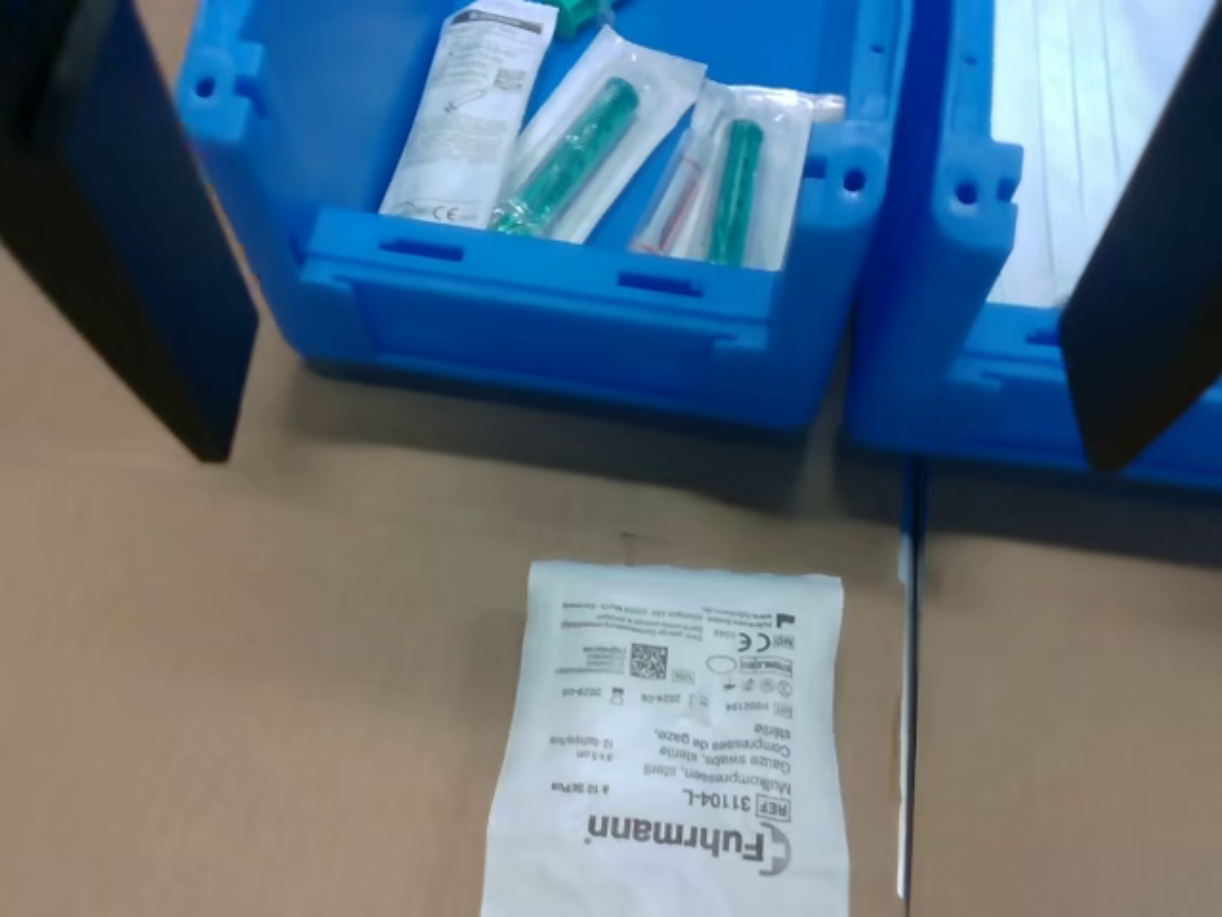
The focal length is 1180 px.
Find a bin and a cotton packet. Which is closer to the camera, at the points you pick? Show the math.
Bin: pixel (552, 316), depth ~ 28.3 cm
Cotton packet: pixel (669, 746), depth ~ 24.9 cm
Depths: 24.9 < 28.3
Answer: cotton packet
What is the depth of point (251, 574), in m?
0.300
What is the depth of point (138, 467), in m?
0.317
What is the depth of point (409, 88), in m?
0.368
